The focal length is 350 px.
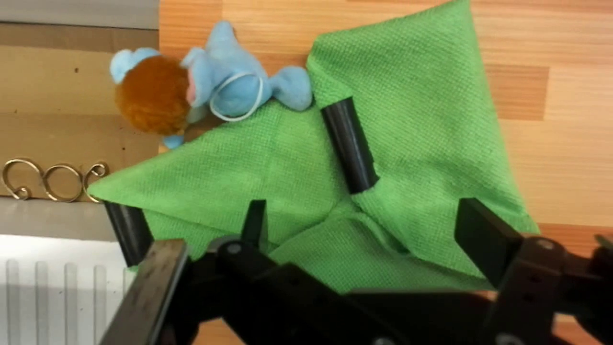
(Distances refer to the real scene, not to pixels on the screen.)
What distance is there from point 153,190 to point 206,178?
28mm

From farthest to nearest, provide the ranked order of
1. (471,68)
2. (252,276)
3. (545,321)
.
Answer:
(471,68)
(252,276)
(545,321)

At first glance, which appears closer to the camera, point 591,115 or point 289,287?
point 289,287

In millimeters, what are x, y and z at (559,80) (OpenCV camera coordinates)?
(144, -53, 202)

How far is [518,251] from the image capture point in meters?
0.11

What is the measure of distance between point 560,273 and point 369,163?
10.2 centimetres

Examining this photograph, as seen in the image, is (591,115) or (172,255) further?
(591,115)

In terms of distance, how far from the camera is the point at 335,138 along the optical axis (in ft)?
0.61

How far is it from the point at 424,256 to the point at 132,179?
0.16m

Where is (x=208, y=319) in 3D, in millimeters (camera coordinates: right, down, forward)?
(-32, 47, 114)

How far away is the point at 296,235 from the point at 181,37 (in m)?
0.13

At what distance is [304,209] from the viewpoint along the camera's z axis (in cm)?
19.7

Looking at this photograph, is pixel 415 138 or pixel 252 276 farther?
pixel 415 138

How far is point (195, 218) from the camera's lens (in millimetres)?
190

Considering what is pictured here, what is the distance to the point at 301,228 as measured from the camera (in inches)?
7.80

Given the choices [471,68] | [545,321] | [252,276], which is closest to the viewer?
[545,321]

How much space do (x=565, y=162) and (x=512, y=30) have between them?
0.271 feet

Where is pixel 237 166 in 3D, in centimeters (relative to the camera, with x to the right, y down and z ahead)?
(-3.9, -0.4, 19.2)

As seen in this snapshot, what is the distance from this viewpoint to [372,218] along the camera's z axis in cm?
18.9

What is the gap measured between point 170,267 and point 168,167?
95mm

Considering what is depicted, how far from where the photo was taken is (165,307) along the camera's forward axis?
8.7 centimetres

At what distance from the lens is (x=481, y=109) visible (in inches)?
6.97

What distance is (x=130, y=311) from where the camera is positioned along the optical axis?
0.280 ft
